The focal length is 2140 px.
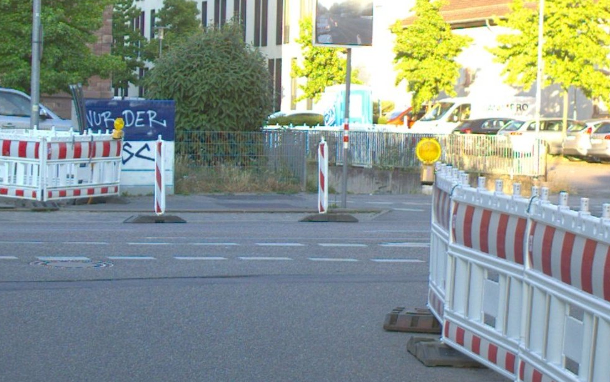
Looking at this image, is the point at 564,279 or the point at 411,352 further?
the point at 411,352

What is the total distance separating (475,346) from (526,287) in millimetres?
1077

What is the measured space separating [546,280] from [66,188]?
71.8 feet

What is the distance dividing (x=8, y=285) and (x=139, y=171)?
1613cm

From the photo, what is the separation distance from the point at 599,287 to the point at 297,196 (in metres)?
27.8

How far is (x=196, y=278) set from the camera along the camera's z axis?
767 inches

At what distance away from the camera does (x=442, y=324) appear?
50.1 feet

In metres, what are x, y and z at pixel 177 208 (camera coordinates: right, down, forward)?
(-1.83, 0.25, 30.90)

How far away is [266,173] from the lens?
39.8m

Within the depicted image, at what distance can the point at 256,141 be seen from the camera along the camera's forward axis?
1559 inches

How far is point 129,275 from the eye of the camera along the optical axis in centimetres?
1974

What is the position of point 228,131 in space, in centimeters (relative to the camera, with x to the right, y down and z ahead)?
(-141, -108, 3919)

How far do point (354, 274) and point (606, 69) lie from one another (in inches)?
2183

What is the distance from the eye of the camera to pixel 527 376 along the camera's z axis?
11.8 metres

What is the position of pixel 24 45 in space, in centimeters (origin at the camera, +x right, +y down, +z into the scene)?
(-863, -443, 6551)

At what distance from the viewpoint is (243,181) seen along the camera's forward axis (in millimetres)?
37791

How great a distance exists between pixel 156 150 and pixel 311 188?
321 centimetres

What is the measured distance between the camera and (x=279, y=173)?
39672 mm

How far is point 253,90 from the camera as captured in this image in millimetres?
39145
